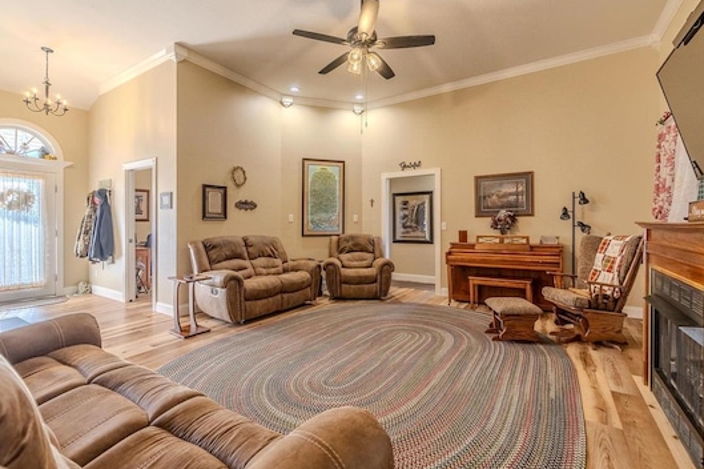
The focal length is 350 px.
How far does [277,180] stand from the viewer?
5.74m

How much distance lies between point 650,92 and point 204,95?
215 inches

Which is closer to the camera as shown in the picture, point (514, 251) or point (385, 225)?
point (514, 251)

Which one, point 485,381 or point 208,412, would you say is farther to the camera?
point 485,381

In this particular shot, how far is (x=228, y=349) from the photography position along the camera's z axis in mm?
3205

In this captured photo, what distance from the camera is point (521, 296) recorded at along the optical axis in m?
4.94

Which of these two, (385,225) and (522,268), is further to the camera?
(385,225)

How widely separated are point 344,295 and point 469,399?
298cm

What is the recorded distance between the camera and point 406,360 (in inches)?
118

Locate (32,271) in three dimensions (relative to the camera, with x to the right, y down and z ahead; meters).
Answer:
(-4.74, 0.53, 5.11)

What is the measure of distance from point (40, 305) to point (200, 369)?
12.0ft

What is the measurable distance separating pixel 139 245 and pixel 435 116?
5.59 m

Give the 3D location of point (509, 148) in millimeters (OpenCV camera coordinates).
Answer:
(2241, -1242, 5129)

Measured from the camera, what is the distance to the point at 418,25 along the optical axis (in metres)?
3.83

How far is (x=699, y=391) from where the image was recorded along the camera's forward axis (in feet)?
6.10

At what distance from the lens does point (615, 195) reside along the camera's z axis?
14.6ft

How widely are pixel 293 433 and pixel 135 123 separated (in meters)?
5.28

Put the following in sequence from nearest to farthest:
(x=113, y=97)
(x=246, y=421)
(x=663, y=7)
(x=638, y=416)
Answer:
(x=246, y=421)
(x=638, y=416)
(x=663, y=7)
(x=113, y=97)

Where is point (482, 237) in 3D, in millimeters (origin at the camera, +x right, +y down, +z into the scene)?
(1819, 35, 5059)

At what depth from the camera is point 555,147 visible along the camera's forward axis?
4.81 metres

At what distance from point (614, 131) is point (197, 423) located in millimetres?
5300

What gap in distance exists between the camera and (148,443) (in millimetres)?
1091

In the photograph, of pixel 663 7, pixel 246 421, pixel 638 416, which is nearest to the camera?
pixel 246 421
